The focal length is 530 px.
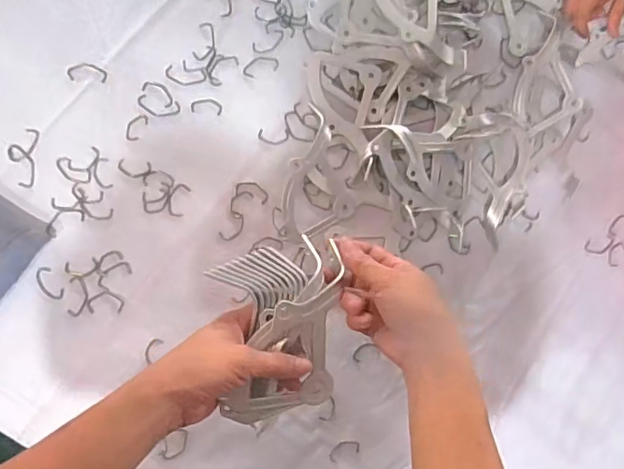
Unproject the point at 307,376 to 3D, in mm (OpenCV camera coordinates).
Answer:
(-3, 113, 413)

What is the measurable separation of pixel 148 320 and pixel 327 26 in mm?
380

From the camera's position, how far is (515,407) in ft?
1.998

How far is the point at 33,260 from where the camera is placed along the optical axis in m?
0.549

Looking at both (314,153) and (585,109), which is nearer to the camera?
(314,153)

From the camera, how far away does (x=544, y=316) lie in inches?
24.08

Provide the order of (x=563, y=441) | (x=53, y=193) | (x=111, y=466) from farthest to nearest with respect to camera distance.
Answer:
(x=563, y=441) > (x=53, y=193) > (x=111, y=466)

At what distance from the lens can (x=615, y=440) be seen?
625mm

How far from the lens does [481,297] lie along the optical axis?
60.5cm

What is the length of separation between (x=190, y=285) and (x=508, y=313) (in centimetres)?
36.4

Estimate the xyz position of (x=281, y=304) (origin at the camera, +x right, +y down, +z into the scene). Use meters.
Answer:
(-0.023, 0.054, 0.401)

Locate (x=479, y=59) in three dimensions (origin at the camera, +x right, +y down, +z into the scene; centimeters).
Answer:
(19.9, -20.6, 62.6)

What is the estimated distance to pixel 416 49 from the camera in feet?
1.900

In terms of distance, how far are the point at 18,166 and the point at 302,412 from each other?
1.293 feet

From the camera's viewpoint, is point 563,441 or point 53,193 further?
point 563,441

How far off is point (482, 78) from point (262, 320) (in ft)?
1.339

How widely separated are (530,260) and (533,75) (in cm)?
21.9

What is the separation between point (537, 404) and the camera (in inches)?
24.06

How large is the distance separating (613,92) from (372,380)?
1.509 ft

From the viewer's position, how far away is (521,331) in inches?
23.94

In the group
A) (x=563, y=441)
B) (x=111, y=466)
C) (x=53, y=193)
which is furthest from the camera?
(x=563, y=441)

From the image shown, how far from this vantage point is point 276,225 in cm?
57.8

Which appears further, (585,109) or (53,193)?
(585,109)
